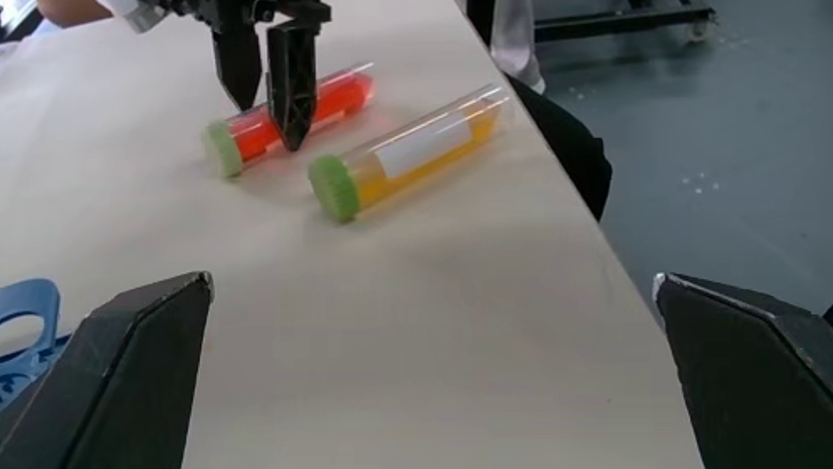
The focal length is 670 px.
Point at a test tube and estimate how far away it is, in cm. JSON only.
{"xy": [353, 180], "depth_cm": 35.3}
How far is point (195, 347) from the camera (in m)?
0.095
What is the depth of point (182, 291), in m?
0.090
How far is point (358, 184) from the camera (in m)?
0.354
